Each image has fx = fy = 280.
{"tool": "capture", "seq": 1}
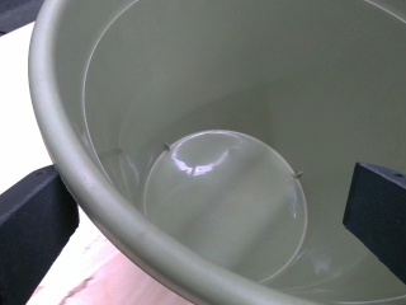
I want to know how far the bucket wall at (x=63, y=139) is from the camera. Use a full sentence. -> The photo places the bucket wall at (x=63, y=139) at a depth of 7.5 centimetres.
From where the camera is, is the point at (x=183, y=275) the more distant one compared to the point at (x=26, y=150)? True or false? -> false
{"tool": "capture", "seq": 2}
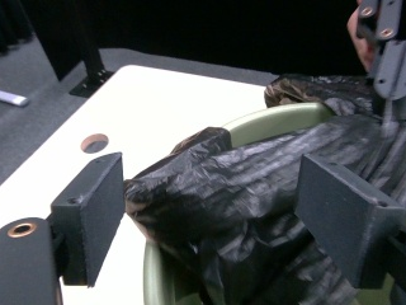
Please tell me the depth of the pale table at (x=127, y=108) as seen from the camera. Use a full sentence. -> The pale table at (x=127, y=108) lies at roughly 51.8 centimetres from the camera.
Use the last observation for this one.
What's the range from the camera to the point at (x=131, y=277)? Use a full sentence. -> The depth at the point at (x=131, y=277) is 30.7 centimetres.
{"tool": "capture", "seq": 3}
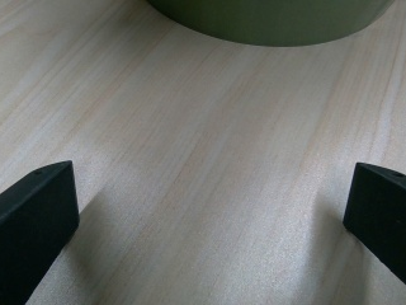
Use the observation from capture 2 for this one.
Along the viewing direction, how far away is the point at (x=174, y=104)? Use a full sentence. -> The point at (x=174, y=104) is at a depth of 52.4 centimetres.
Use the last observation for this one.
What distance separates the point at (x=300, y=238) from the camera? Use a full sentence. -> The z-distance from the camera to the point at (x=300, y=238) is 9.6 centimetres.
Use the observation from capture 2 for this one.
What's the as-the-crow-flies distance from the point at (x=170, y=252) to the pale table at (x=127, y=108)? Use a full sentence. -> From the point at (x=170, y=252) to the pale table at (x=127, y=108) it is 42.7 centimetres.
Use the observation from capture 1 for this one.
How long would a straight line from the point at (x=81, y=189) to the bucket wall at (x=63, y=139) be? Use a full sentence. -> The Euclidean distance from the point at (x=81, y=189) to the bucket wall at (x=63, y=139) measures 1.7 centimetres.
